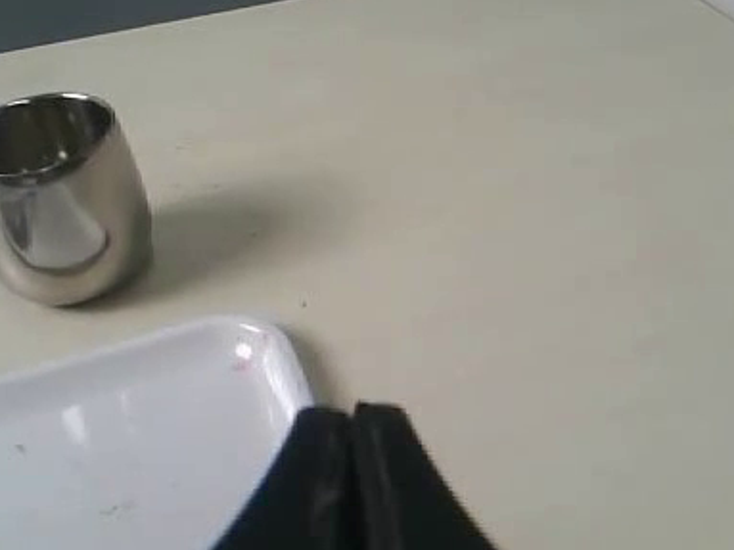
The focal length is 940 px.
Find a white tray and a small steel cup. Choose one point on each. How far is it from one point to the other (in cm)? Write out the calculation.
White tray: pixel (29, 508), depth ≈ 32.7 cm
Small steel cup: pixel (46, 175), depth ≈ 36.7 cm
Gap across the image ≈ 11.7 cm
Depth gap = 36.7 − 32.7 = 4.0 cm
Straight-line distance = √(gap across the image² + depth gap²) = √(11.7² + 4.0²) = 12.4 cm
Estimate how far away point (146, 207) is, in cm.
41.7
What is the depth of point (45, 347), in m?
0.392
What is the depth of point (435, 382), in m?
0.355
